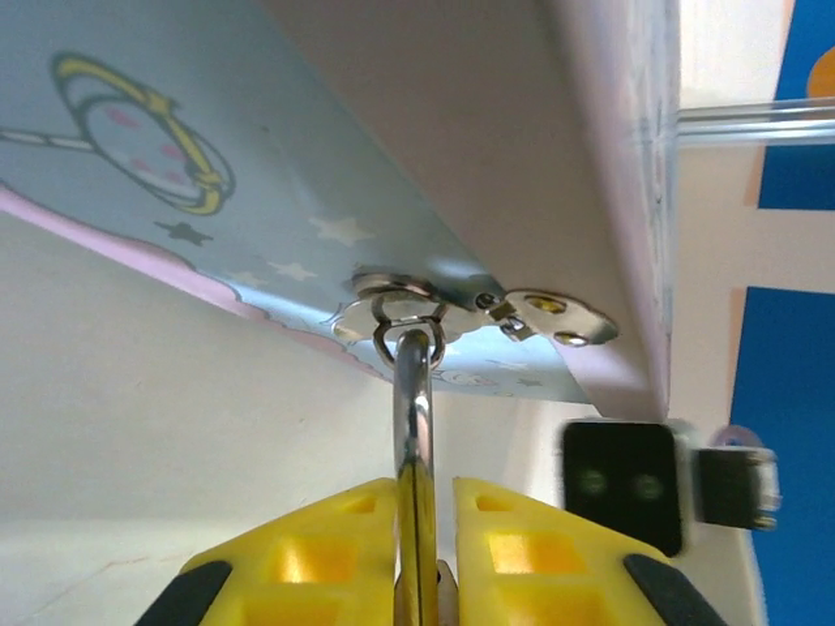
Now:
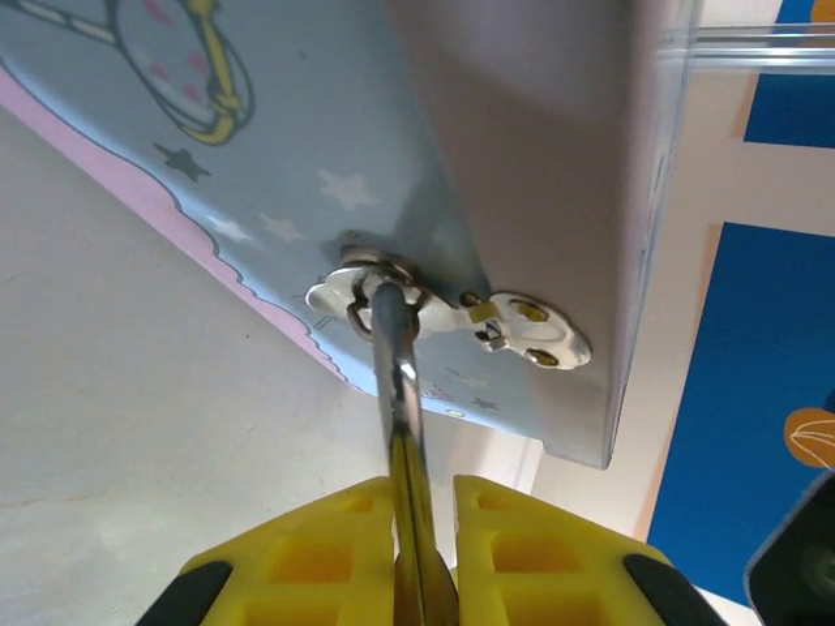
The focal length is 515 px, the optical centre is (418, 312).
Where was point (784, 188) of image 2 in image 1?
[805, 251]
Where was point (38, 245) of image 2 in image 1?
[150, 362]
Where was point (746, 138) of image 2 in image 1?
[761, 206]
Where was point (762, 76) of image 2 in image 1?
[768, 148]
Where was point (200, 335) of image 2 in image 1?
[260, 424]
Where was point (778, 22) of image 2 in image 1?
[776, 99]
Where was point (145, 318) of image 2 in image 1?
[219, 413]
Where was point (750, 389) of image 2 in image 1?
[795, 455]
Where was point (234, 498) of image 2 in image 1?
hidden
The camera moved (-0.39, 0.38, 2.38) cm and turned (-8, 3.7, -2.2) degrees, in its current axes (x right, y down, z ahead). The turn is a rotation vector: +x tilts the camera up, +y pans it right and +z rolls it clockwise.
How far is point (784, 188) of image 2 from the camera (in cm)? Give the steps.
In image 1: (805, 251)
Lens distortion: small
Without the rotation = (805, 251) rotated by (8, -3.7, 2.2) degrees = (767, 195)
Shift in x = 767 − 784 = -17 px
Pixels from centre = 767 − 418 = 349 px
Depth = (focal length × move right − pixels from centre × move ahead) / shift = (515 × (-0.39) − 349 × 2.38) / (-17) = (-200.85 − 830.62) / (-17) = -1031.47 / (-17) = 60.7 cm
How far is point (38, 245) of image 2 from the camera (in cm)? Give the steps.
In image 1: (150, 362)
Lens distortion: small
Without the rotation = (150, 362) rotated by (8, -3.7, 2.2) degrees = (107, 279)
Shift in x = 107 − 38 = 69 px
Pixels from centre = 107 − 418 = -311 px
Depth = (focal length × move right − pixels from centre × move ahead) / shift = (515 × (-0.39) − (-311) × 2.38) / 69 = (-200.85 − (-740.18)) / 69 = 539.33 / 69 = 7.8 cm
